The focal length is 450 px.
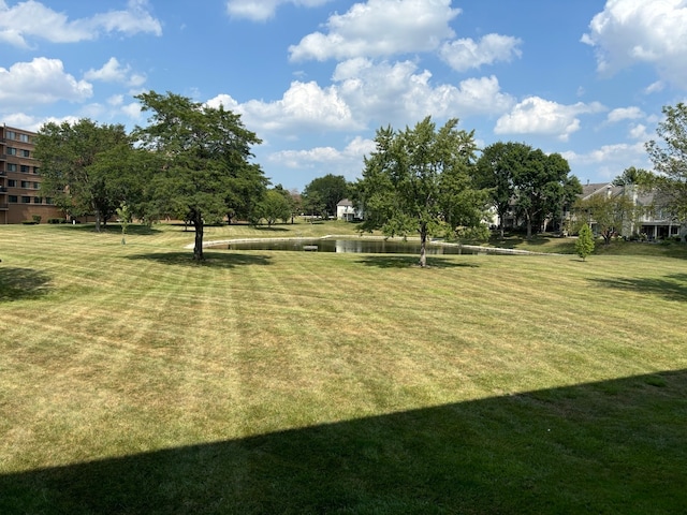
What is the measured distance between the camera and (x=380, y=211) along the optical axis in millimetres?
30609

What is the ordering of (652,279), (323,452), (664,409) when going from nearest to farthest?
1. (323,452)
2. (664,409)
3. (652,279)

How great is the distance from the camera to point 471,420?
746cm

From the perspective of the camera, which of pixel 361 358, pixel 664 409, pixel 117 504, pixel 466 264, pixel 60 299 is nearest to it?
pixel 117 504

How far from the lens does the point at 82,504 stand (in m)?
5.07

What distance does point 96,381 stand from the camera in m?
8.55

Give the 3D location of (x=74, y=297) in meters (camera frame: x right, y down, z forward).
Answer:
(-9.72, 1.46, 16.19)

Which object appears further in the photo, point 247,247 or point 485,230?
point 247,247

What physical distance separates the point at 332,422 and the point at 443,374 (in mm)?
3331

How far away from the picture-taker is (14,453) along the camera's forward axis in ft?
19.8

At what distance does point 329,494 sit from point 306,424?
191 cm

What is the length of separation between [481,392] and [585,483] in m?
3.17

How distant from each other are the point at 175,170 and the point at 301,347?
18.6 m

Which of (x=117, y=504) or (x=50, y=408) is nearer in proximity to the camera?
(x=117, y=504)

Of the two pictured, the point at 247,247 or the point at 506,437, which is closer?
the point at 506,437

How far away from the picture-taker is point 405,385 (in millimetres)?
8938

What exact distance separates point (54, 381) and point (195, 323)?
4981 millimetres

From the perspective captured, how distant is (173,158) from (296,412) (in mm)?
22685

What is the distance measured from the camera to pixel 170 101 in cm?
2697

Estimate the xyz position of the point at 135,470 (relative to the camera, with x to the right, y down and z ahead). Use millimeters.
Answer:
(-2667, 2736, 5750)

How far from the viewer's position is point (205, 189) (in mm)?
26219

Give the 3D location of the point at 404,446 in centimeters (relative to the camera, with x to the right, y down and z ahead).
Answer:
(88, 274, 646)

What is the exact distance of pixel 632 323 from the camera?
1491cm
